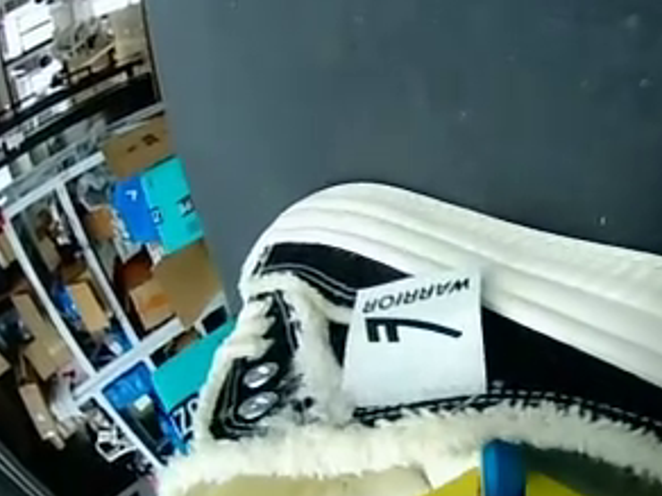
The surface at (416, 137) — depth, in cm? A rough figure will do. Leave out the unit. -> 16
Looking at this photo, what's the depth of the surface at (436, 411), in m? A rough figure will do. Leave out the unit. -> 0.09
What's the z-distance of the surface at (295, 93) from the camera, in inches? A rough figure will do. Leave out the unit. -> 9
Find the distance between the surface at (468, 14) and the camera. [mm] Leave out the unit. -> 115
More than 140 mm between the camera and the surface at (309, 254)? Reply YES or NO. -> YES
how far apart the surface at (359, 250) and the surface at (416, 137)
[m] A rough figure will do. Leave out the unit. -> 0.04
